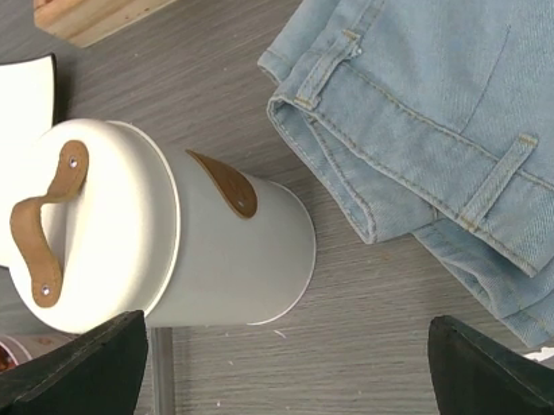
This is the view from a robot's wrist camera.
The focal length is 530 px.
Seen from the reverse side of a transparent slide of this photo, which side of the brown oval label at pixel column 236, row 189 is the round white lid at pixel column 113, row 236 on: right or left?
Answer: Right
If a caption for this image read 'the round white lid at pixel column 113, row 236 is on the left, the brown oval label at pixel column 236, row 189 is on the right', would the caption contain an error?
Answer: No
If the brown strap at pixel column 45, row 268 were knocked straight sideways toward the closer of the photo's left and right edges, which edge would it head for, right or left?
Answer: Left
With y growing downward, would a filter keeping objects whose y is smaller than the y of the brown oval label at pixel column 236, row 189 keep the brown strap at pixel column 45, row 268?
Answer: No
